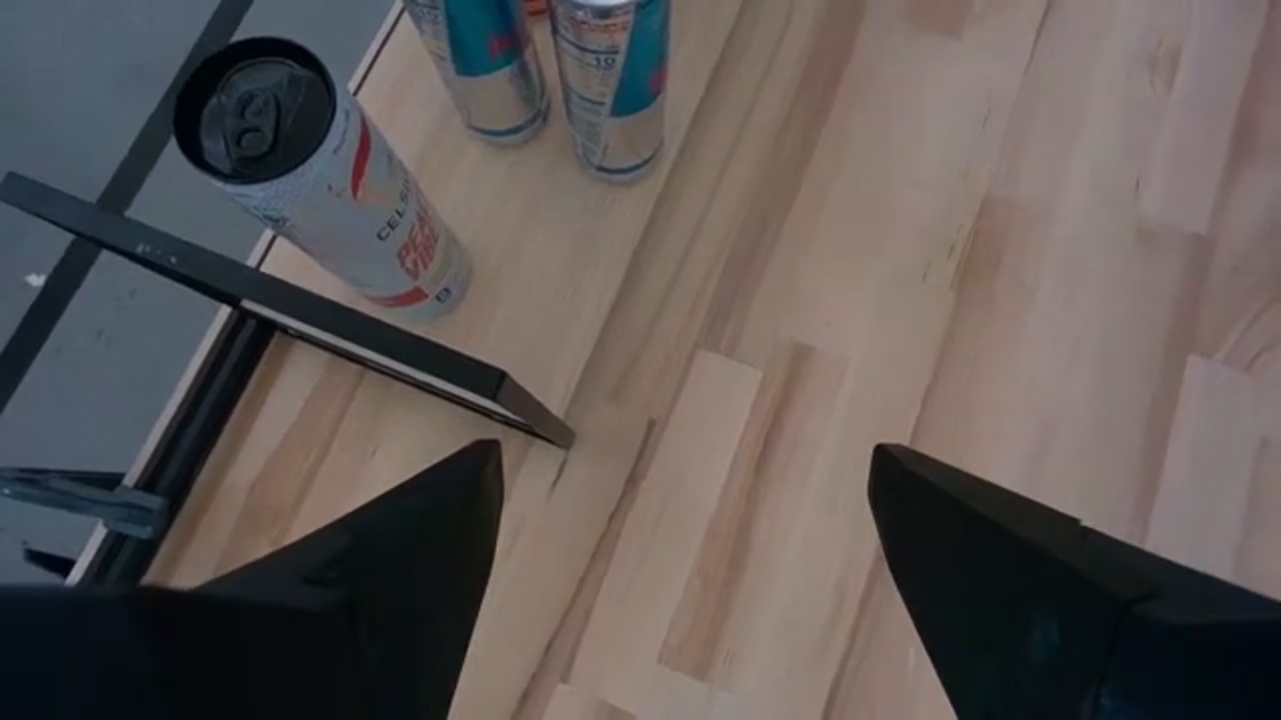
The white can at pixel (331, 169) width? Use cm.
Roughly 5.2 centimetres.
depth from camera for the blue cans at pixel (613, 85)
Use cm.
Roughly 28.3 centimetres from the viewpoint.
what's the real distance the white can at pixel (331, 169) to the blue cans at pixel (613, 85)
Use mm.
Around 126 millimetres, point to point.
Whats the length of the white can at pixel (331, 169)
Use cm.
Looks like 15.3 centimetres.
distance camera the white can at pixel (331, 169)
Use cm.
Looks like 21.7 centimetres.
